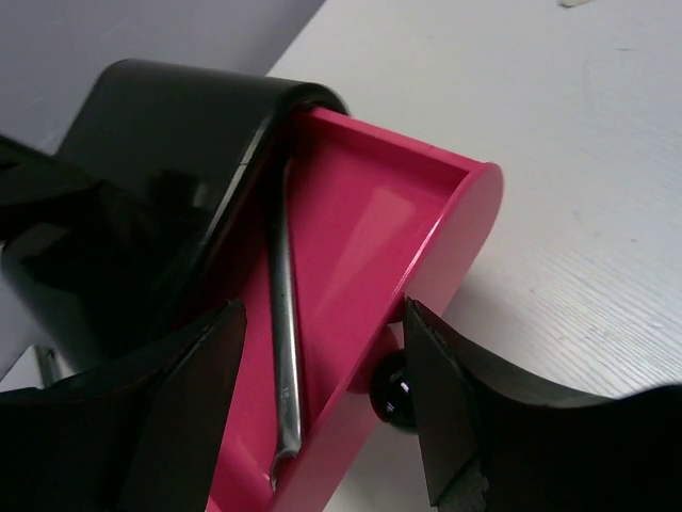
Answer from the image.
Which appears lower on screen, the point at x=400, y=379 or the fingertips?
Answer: the point at x=400, y=379
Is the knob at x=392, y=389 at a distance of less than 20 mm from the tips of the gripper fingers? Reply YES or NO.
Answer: NO
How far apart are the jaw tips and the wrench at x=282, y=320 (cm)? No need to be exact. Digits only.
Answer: 4
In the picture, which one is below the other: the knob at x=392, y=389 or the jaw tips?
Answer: the knob at x=392, y=389
